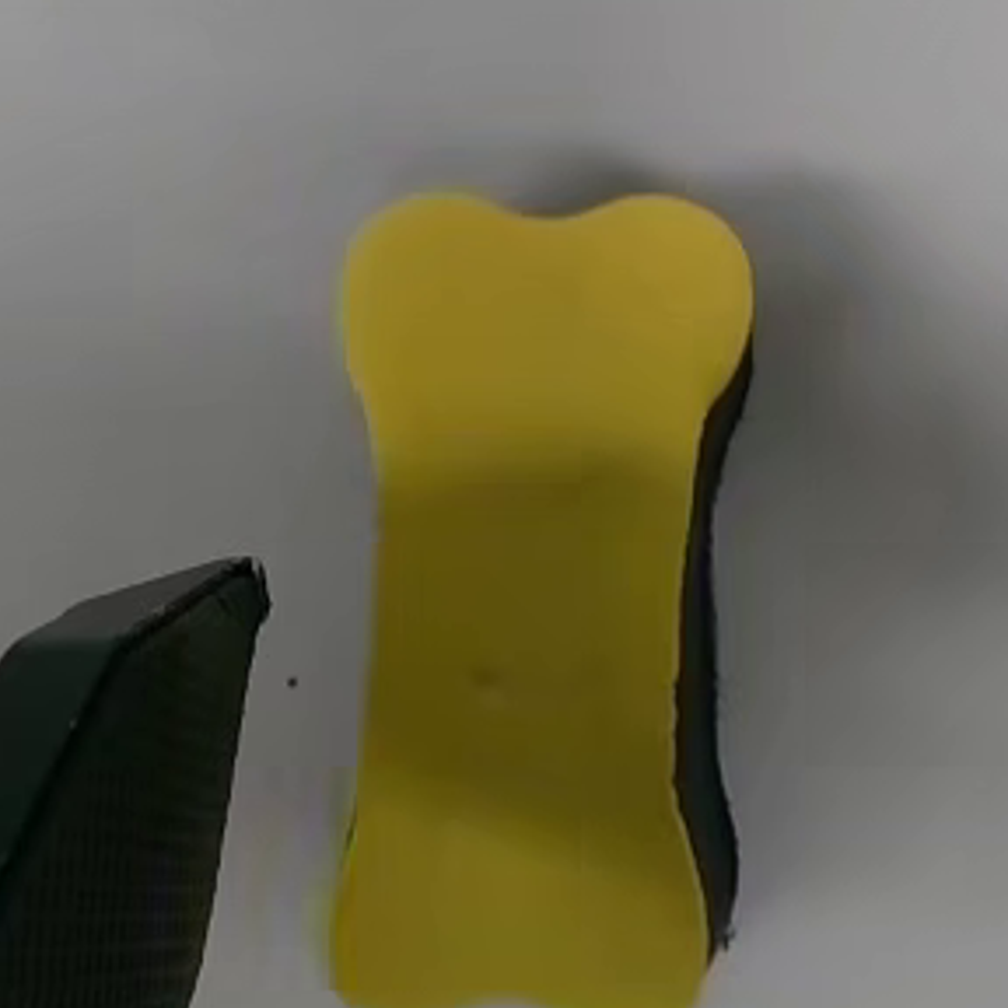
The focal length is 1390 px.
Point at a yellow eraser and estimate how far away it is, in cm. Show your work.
Position in the image: (547, 365)
Edges: (536, 1001), (549, 221)
Apparent size = sqrt((549 - 536)^2 + (1001 - 221)^2) = 780 px
Physical size ≈ 6.5 cm
Depth = focal length * physical size / apparent size = 1390 * 6.5 / 780 = 11.6 cm
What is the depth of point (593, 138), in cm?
13.9
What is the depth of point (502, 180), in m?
0.139
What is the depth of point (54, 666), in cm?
7.6
